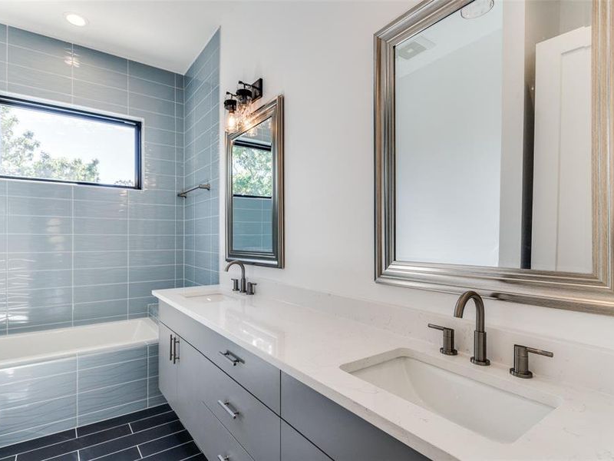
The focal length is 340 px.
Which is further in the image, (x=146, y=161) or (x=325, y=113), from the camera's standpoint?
(x=146, y=161)

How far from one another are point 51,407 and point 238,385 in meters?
1.78

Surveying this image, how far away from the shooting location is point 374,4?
4.49 ft

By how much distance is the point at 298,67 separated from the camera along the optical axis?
5.97 ft

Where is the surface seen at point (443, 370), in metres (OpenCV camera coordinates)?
(0.40, 0.41, 1.00)

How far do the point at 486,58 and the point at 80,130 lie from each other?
3328 millimetres

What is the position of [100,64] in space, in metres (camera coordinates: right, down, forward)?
(-1.88, -1.50, 3.08)

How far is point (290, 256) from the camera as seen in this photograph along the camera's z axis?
1.89 m

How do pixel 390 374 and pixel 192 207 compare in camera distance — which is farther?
pixel 192 207

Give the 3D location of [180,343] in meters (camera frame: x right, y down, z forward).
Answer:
(-0.72, 0.65, 1.93)

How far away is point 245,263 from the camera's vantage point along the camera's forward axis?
2.27 metres

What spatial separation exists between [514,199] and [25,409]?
2889 millimetres

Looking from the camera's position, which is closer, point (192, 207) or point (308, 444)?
point (308, 444)

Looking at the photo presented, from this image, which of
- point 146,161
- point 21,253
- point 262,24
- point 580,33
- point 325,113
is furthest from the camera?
point 146,161

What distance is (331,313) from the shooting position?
5.12ft

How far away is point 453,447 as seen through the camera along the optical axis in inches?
22.9

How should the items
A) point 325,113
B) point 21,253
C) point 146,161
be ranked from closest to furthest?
1. point 325,113
2. point 21,253
3. point 146,161

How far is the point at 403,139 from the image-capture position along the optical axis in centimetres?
126

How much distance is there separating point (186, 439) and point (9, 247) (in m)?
2.07

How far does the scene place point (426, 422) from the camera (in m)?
0.66

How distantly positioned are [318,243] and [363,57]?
2.77ft

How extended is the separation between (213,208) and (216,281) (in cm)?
60

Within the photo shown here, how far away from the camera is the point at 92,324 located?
3008 mm
